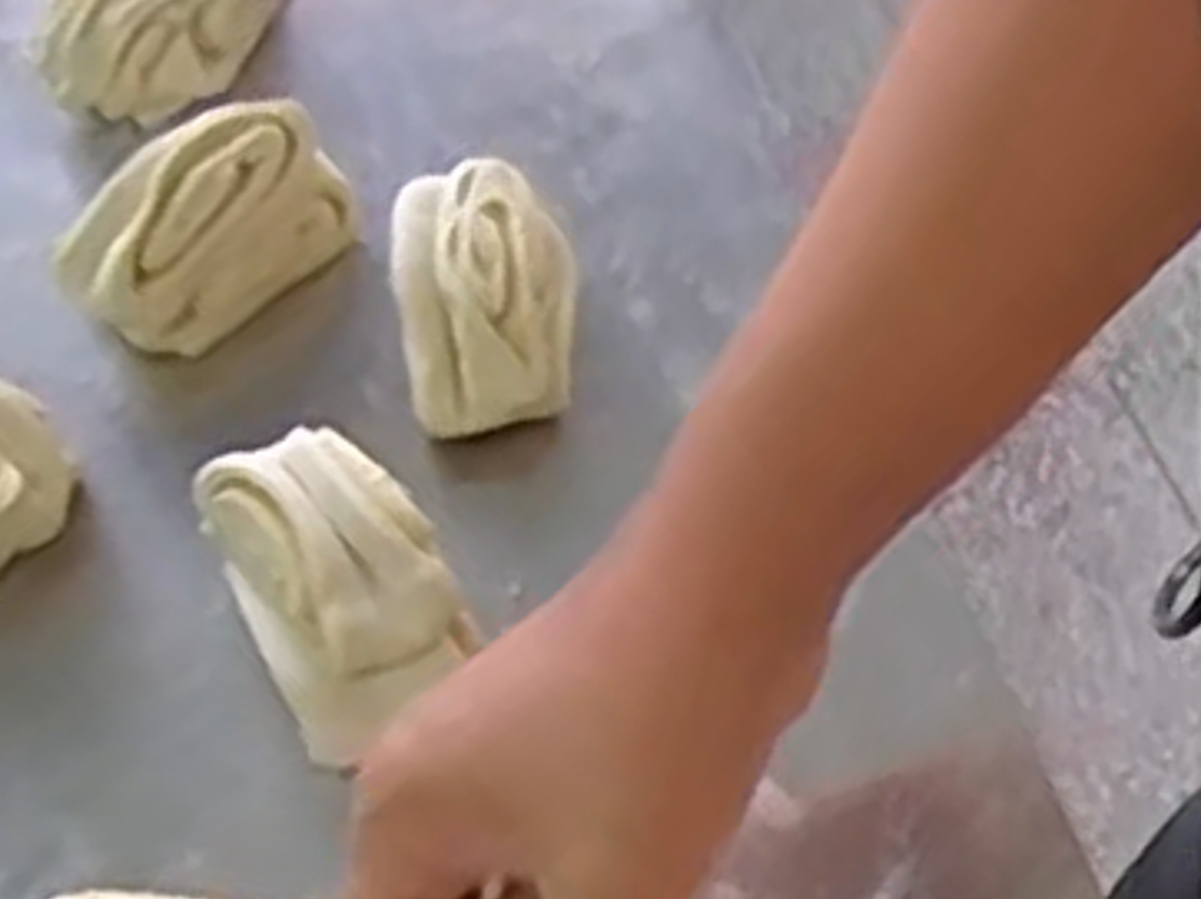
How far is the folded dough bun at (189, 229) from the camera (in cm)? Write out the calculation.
Edge pixels: (75, 303), (316, 130)
Physical size ≈ 9.4 cm
Apparent size = sqrt((316 - 75)^2 + (303 - 130)^2) = 297 px
Focal length ≈ 2010 px
Depth = focal length * physical size / apparent size = 2010 * 9.4 / 297 = 63.6 cm
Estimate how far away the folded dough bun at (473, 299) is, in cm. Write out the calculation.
Edge pixels: (484, 157), (484, 437)
Physical size ≈ 8.8 cm
Apparent size = 437 - 157 = 280 px
Depth = focal length * physical size / apparent size = 2010 * 8.8 / 280 = 63.2 cm
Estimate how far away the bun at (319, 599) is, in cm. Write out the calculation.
Edge pixels: (216, 457), (354, 765)
Physical size ≈ 9.5 cm
Apparent size = sqrt((354 - 216)^2 + (765 - 457)^2) = 338 px
Depth = focal length * physical size / apparent size = 2010 * 9.5 / 338 = 56.5 cm
